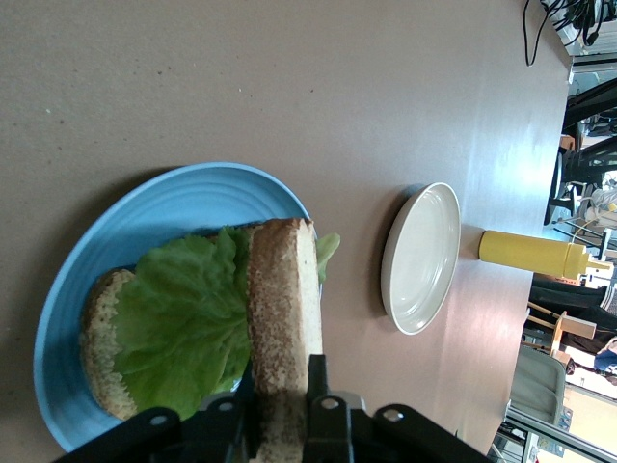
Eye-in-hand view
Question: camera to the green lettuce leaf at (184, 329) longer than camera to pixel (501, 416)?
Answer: nope

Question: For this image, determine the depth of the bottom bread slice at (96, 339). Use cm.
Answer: 19 centimeters

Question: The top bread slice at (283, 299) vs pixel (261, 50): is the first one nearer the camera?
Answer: yep

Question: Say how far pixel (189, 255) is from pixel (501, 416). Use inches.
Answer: 58 inches

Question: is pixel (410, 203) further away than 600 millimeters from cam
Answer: nope

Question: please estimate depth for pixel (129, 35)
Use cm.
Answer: 20 centimeters

